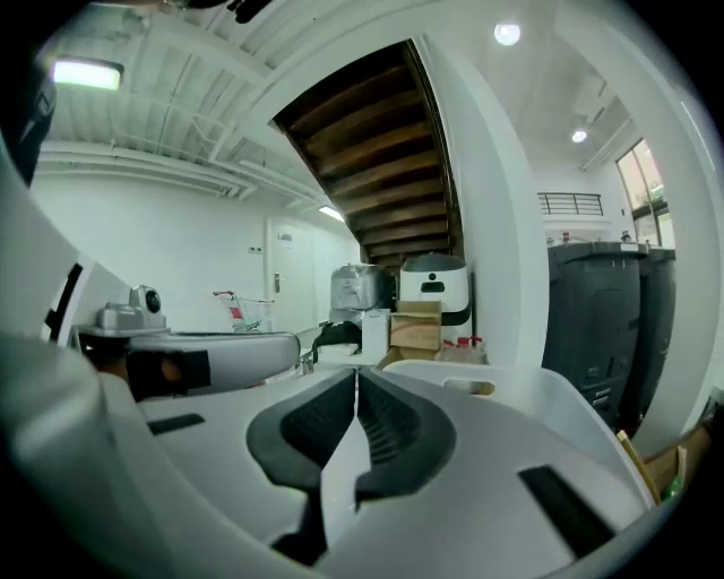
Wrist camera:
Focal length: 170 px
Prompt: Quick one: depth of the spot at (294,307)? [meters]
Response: 3.020 m

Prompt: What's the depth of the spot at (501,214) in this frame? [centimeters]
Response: 49.1 cm

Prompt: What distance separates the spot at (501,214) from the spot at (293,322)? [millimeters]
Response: 3153 mm

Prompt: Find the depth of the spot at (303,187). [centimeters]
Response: 222.0 cm

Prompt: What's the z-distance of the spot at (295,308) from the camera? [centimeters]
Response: 304.5 cm

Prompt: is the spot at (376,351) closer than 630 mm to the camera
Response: no

